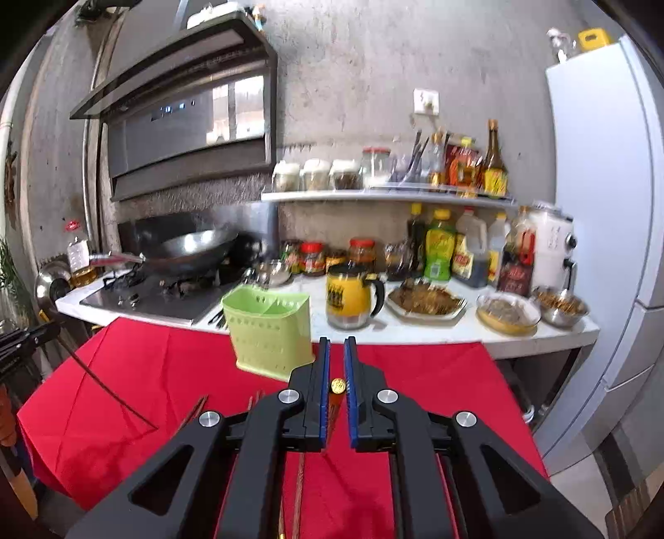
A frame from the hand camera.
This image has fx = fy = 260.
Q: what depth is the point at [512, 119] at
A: Looks like 62cm.
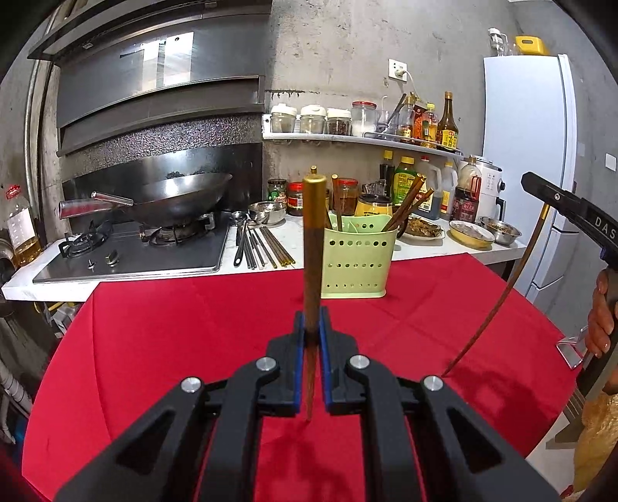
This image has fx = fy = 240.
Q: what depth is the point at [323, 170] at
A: Looks like 84cm.
